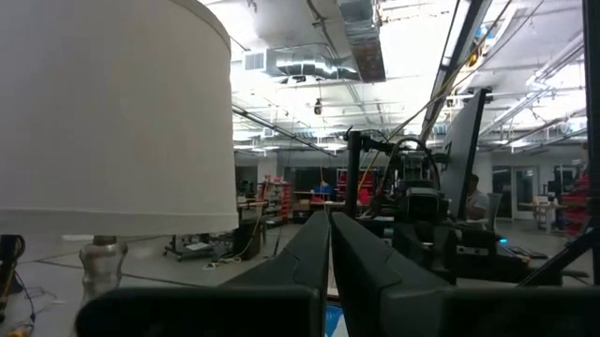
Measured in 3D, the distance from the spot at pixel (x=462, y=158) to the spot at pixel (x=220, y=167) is 75 centimeters.
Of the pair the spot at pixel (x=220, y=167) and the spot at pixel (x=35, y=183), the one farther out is the spot at pixel (x=220, y=167).
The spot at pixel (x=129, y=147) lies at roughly 21 centimeters from the camera.
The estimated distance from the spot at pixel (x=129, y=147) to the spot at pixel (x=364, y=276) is 20 centimeters.
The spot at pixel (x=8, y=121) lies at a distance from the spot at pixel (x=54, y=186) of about 5 centimeters.
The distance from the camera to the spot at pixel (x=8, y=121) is 19 centimeters.
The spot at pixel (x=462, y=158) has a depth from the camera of 83 centimeters.
